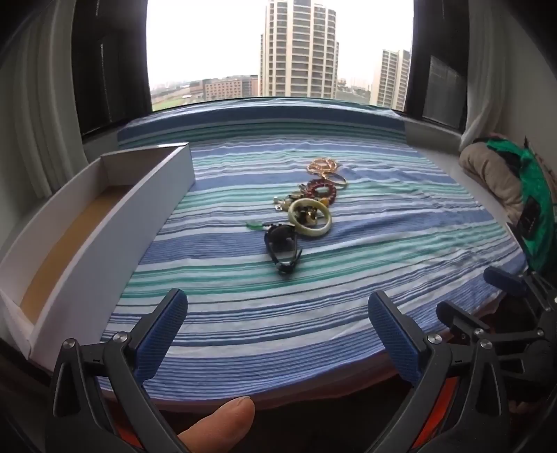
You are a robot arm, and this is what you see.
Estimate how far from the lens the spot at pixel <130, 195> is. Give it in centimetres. roughly 26.4 cm
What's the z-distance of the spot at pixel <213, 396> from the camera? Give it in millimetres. roughly 167 mm
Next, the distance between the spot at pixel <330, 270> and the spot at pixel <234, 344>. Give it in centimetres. roughly 16.8 cm
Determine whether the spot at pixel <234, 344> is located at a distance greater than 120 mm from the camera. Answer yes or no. yes
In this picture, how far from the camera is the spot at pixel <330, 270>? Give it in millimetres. roughly 301 mm
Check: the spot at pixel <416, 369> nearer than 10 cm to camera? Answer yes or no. yes
